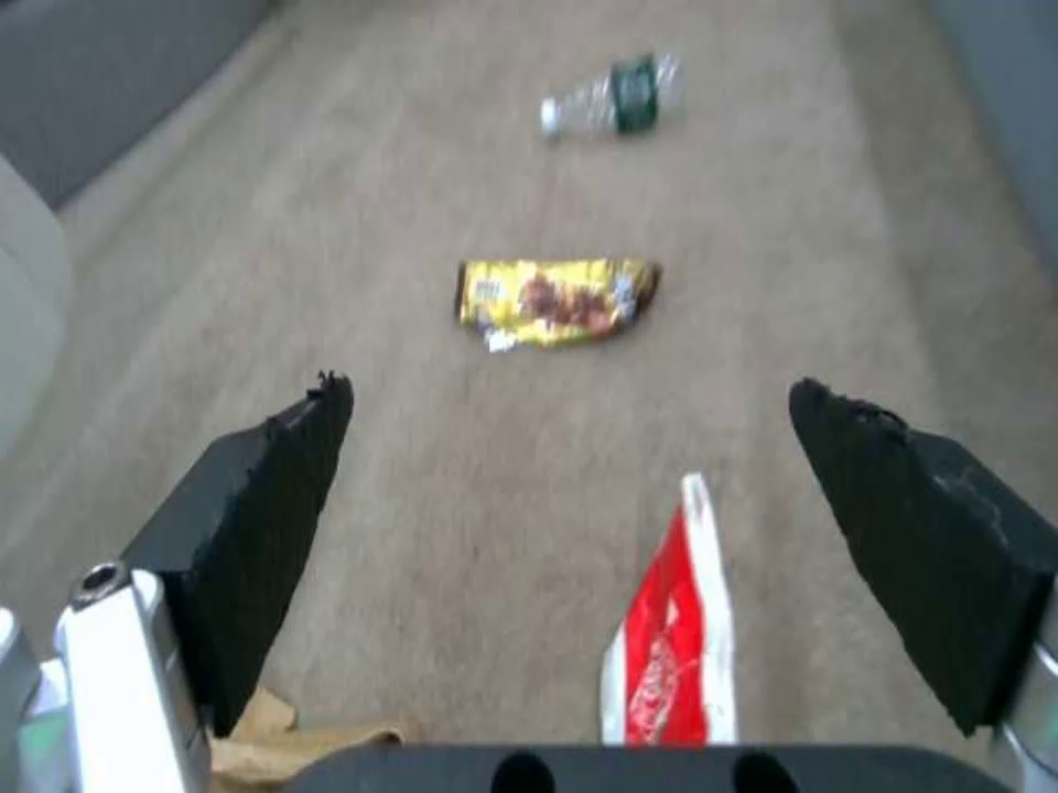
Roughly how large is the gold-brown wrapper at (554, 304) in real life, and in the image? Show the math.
Physical span ~ 18.9 cm
Opposite edges: (456, 305), (647, 304)
Span in pixels = sqrt((647 - 456)**2 + (305 - 304)**2) = 191 px
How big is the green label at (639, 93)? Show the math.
Physical span ~ 5.5 cm
Opposite edges: (612, 97), (657, 92)
Span in pixels = sqrt((657 - 612)**2 + (97 - 92)**2) = 45 px
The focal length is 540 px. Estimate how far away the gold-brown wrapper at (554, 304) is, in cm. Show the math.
Depth = focal length * physical span / span in pixels = 540 * 18.9 / 191 = 53.4 cm
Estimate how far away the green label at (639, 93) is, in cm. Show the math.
Depth = focal length * physical span / span in pixels = 540 * 5.5 / 45 = 66.0 cm
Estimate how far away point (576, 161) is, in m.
0.684
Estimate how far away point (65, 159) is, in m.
0.796
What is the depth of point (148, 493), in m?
0.490
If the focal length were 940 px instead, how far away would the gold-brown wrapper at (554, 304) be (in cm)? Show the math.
Depth = focal length * physical span / span in pixels = 940 * 18.9 / 191 = 93.0 cm
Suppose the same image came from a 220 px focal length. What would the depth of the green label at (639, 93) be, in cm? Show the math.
Depth = focal length * physical span / span in pixels = 220 * 5.5 / 45 = 26.9 cm
